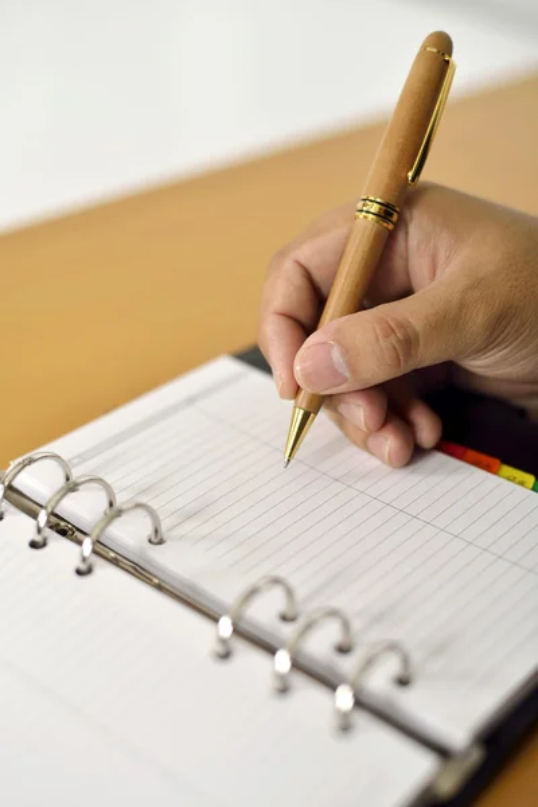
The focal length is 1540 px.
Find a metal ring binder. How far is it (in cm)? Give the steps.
Position in the image: (296, 638)
Opposite edges: (273, 673), (343, 613)
Apparent size = sqrt((343 - 273)**2 + (673 - 613)**2) = 92 px
Physical size ~ 2.1 cm
Depth = focal length * physical size / apparent size = 1540 * 2.1 / 92 = 35.2 cm
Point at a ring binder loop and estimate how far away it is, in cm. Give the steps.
Position in the image: (361, 671)
Opposite edges: (335, 710), (404, 647)
Apparent size = sqrt((404 - 335)**2 + (710 - 647)**2) = 93 px
Physical size ~ 2.1 cm
Depth = focal length * physical size / apparent size = 1540 * 2.1 / 93 = 34.8 cm
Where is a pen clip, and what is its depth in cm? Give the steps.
Position in the image: (433, 120)
Opposite edges: (414, 183), (451, 57)
Apparent size = sqrt((451 - 414)**2 + (183 - 57)**2) = 131 px
Physical size ~ 3.8 cm
Depth = focal length * physical size / apparent size = 1540 * 3.8 / 131 = 44.7 cm
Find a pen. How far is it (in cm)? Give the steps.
Position in the image: (385, 197)
Opposite edges: (284, 463), (445, 35)
Apparent size = sqrt((445 - 284)**2 + (463 - 35)**2) = 457 px
Physical size ~ 13.1 cm
Depth = focal length * physical size / apparent size = 1540 * 13.1 / 457 = 44.1 cm
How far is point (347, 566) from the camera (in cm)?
38.5
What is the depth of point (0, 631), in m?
0.367
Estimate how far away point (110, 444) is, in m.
0.434
